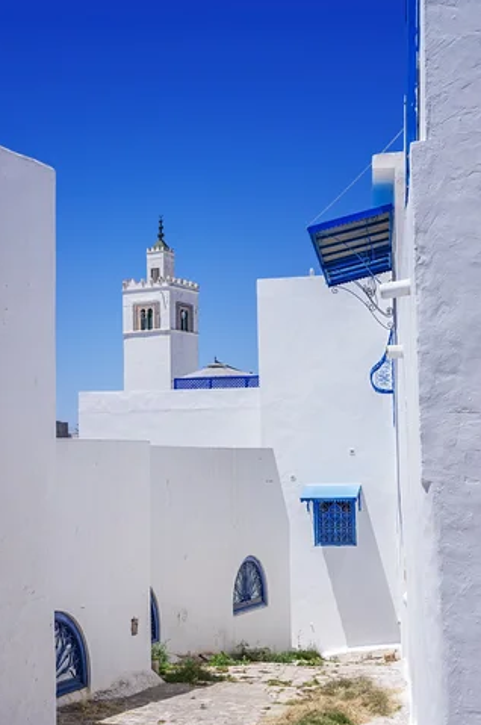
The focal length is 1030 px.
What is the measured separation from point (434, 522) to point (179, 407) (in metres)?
13.8

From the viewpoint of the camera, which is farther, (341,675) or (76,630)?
(341,675)

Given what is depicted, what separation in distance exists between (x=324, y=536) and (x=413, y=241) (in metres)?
11.8

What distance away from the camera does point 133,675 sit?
10755 millimetres

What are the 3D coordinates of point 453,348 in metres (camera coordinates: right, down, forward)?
(0.82, -0.05, 3.99)

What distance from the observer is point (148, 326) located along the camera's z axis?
43.5 meters

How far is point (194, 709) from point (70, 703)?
3.87 feet

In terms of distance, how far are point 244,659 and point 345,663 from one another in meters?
1.36

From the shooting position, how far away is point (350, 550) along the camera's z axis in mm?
15371

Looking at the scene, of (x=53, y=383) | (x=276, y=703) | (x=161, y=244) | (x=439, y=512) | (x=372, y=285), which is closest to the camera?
(x=439, y=512)

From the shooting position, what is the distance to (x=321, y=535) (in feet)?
50.7

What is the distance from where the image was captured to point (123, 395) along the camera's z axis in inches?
716

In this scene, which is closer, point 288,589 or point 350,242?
point 350,242

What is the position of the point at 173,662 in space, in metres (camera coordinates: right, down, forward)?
(-0.84, 3.72, 12.75)

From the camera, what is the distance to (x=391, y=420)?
1529cm

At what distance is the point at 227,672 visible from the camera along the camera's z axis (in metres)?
12.0

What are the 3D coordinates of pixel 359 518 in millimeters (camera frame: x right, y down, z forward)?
(1772, 2325, 15350)

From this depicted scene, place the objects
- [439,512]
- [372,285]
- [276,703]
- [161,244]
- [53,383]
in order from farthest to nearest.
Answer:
[161,244] → [372,285] → [276,703] → [53,383] → [439,512]

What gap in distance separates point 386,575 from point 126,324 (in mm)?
30263

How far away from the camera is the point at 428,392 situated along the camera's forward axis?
13.2ft

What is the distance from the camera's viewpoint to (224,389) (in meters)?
17.1

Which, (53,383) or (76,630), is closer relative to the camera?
(53,383)

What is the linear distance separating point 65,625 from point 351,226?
5045 mm
